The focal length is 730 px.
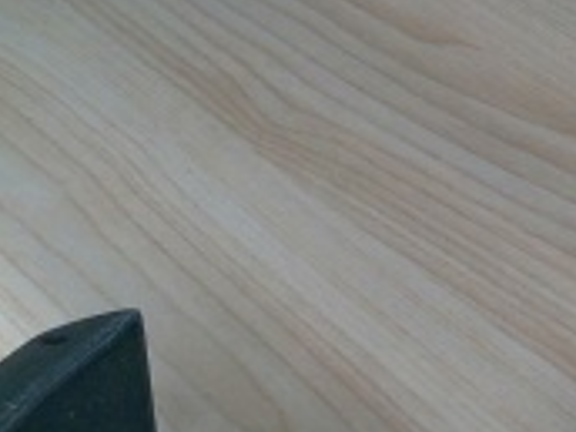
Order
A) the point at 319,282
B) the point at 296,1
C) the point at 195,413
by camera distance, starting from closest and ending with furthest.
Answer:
the point at 195,413 → the point at 319,282 → the point at 296,1

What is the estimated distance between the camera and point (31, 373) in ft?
0.255

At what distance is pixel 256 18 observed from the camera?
29.8 cm

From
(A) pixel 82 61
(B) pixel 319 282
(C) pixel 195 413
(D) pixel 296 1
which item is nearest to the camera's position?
(C) pixel 195 413

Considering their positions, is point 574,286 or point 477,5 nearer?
point 574,286

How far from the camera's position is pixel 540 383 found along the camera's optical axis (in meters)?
0.193

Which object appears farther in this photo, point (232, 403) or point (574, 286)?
point (574, 286)

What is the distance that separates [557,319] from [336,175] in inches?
3.33

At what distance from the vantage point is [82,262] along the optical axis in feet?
0.672

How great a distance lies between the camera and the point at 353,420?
0.588 ft

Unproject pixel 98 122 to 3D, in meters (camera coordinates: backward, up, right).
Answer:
(-0.244, 0.028, -0.056)

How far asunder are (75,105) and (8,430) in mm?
191

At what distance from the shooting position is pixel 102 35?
0.276 metres

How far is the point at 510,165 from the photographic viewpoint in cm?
25.8

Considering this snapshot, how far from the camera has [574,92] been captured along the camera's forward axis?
299mm

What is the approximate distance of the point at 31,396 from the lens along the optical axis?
0.239ft

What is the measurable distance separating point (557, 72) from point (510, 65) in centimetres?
2.3

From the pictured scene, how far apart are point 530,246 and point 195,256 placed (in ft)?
0.347

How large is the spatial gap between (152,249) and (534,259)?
116mm

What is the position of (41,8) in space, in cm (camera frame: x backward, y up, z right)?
(-28.0, 7.1, -8.2)

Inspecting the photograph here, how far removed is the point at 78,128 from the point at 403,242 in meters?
0.104

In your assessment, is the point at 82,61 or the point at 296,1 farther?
the point at 296,1

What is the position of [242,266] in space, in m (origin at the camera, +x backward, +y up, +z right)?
(-0.210, -0.014, -0.012)
